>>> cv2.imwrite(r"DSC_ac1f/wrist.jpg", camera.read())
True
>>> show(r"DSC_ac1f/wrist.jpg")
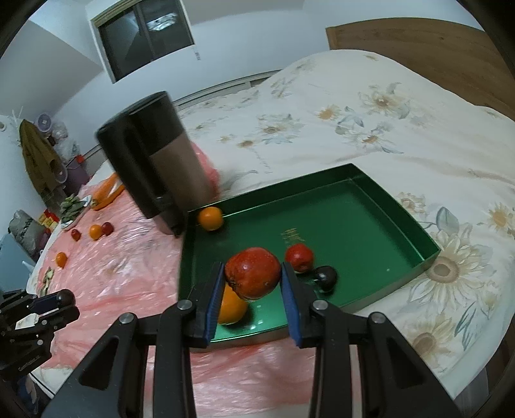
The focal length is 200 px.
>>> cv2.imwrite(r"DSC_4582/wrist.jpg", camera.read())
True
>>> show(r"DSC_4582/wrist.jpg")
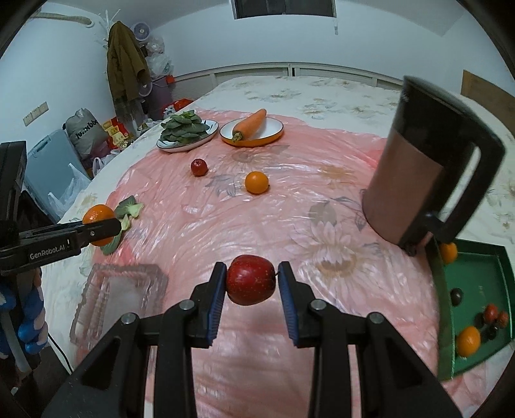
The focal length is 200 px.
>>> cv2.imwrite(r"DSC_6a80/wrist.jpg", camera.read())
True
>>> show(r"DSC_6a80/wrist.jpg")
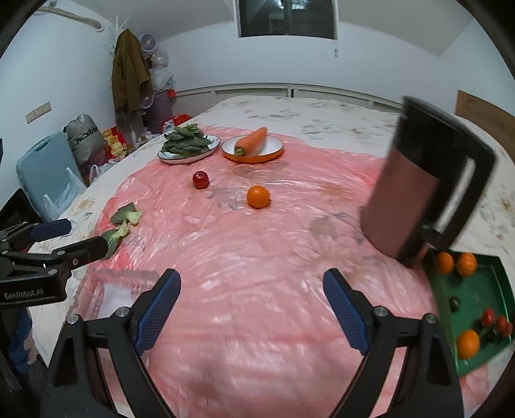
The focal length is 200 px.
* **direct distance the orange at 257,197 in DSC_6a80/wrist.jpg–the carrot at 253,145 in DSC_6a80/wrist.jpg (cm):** 21.0
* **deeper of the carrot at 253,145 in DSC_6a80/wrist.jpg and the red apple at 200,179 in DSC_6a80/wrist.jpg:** carrot
